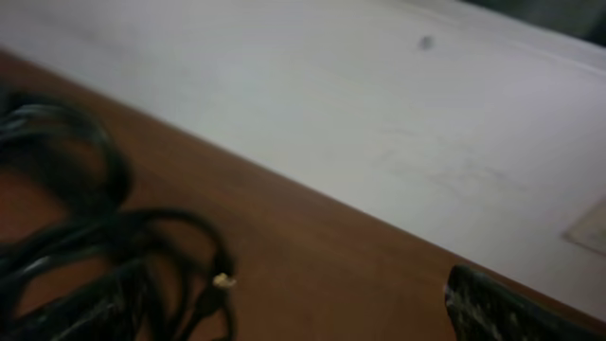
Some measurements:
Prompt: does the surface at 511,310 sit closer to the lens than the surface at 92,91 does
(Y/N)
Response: Y

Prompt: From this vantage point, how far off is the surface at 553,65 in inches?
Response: 16.1 inches

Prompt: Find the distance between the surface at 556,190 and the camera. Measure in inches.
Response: 19.0 inches

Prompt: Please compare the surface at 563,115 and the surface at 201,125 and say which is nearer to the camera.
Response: the surface at 563,115

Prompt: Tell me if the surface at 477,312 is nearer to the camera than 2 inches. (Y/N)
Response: N

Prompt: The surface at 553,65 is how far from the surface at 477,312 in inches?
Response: 18.8 inches

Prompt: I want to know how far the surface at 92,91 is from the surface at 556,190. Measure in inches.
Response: 37.6 inches

